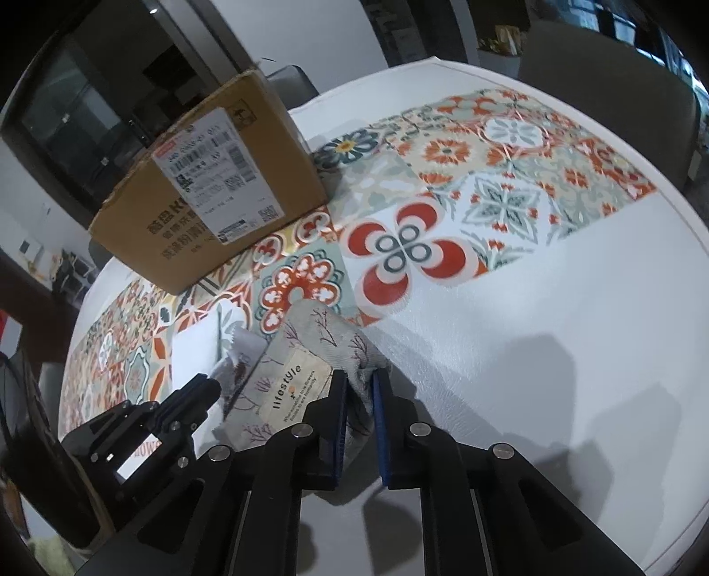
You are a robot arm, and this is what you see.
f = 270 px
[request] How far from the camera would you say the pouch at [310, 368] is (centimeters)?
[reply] 14.3 centimeters
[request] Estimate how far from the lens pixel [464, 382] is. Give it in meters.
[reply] 0.141 meters
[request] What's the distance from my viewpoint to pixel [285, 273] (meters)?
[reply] 0.233 meters
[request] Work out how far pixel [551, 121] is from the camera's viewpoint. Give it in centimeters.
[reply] 21.2 centimeters
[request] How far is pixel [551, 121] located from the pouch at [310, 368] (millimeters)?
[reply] 375 millimeters
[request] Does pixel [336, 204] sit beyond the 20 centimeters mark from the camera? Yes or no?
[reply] Yes
